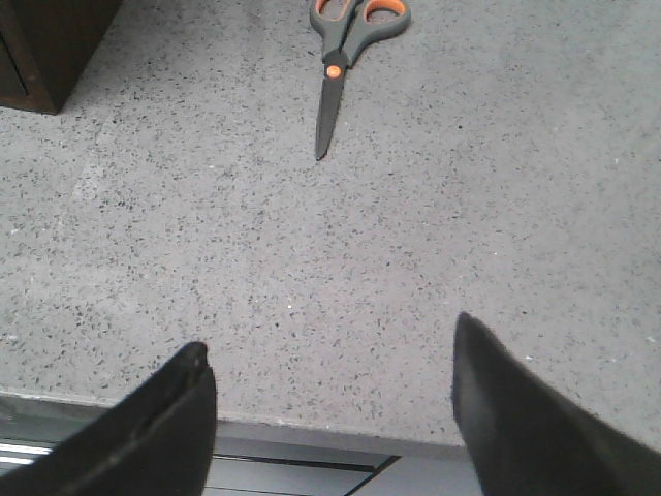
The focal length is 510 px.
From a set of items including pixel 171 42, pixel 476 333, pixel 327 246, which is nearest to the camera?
pixel 476 333

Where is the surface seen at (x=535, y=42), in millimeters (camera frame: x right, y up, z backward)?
(175, 163, -432)

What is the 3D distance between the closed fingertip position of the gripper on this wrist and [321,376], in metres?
0.144

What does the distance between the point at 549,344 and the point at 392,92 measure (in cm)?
20.5

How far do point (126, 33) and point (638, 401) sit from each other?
0.401 m

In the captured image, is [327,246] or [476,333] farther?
[327,246]

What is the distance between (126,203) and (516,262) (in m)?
0.233

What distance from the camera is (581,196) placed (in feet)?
1.121

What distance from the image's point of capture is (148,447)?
0.079 m

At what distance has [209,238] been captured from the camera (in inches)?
11.40

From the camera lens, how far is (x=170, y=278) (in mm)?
273

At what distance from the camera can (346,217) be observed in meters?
0.309

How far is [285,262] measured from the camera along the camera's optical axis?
0.942 feet

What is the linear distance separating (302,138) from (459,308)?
14.9cm

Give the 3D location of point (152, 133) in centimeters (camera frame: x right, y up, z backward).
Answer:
(-11.1, 6.5, -32.6)

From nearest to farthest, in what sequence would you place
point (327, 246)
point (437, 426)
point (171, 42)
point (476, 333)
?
point (476, 333) → point (437, 426) → point (327, 246) → point (171, 42)

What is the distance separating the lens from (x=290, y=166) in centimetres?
32.5

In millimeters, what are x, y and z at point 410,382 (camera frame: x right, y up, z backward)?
(42, -74, -259)

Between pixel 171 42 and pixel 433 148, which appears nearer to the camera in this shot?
pixel 433 148

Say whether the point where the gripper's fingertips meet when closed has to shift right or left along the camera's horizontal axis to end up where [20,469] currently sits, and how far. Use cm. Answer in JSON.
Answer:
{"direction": "left", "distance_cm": 4.5}

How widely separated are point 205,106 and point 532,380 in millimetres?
302

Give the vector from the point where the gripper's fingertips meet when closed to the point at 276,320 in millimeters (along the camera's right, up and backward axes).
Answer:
(-30, -13, -151)

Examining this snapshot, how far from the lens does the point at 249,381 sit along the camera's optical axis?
9.80 inches

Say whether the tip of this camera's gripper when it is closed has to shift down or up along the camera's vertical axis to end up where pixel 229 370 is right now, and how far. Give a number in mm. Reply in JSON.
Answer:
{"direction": "down", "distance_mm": 34}

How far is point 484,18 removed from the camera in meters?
0.443

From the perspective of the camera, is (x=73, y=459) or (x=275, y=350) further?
(x=275, y=350)

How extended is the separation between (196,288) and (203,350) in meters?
0.169
